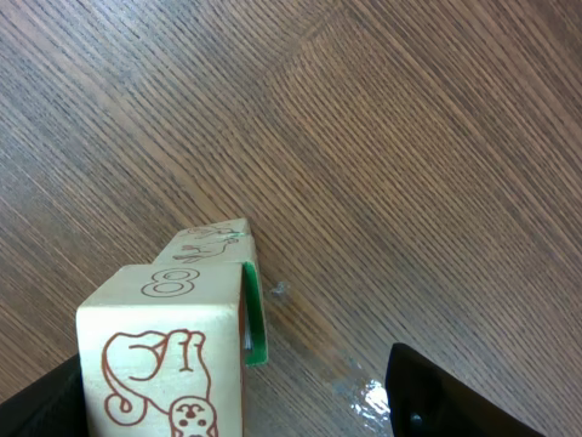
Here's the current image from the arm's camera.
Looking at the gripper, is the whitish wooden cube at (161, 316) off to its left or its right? left
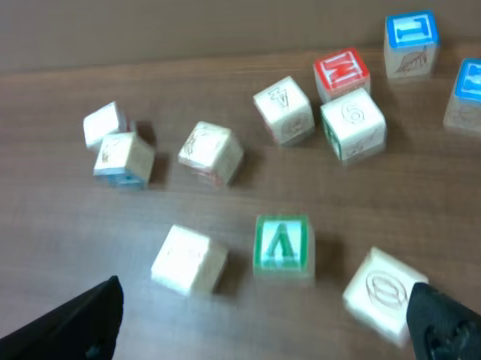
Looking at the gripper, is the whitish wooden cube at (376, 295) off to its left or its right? right
